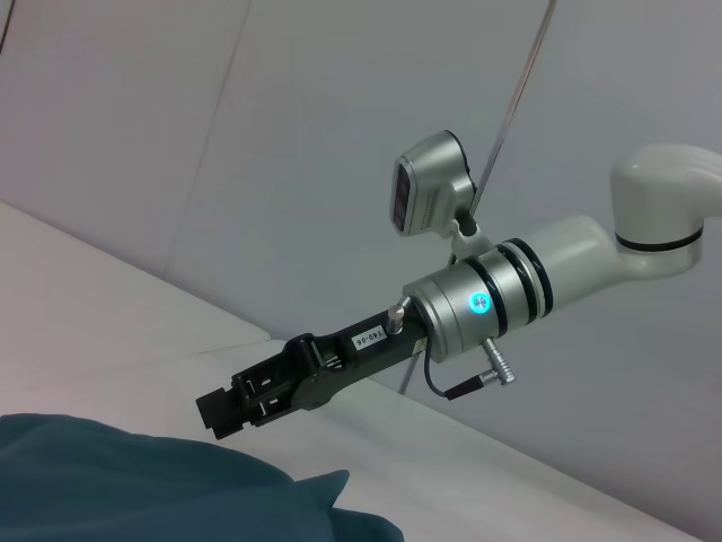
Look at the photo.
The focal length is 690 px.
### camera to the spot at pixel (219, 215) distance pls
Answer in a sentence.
The depth at the spot at pixel (219, 215) is 0.951 m.

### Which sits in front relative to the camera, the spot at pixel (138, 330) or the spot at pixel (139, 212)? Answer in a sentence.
The nearer to the camera, of the spot at pixel (138, 330) and the spot at pixel (139, 212), is the spot at pixel (138, 330).

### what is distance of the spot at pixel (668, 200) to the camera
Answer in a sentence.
From where the picture was taken, the spot at pixel (668, 200) is about 0.452 m away.

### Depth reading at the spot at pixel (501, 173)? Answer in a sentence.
Seen from the camera, the spot at pixel (501, 173) lies at a depth of 0.803 m.

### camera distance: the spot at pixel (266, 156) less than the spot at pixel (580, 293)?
no

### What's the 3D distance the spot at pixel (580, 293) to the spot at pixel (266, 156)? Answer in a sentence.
The estimated distance from the spot at pixel (266, 156) to the spot at pixel (580, 293) is 0.545 m.

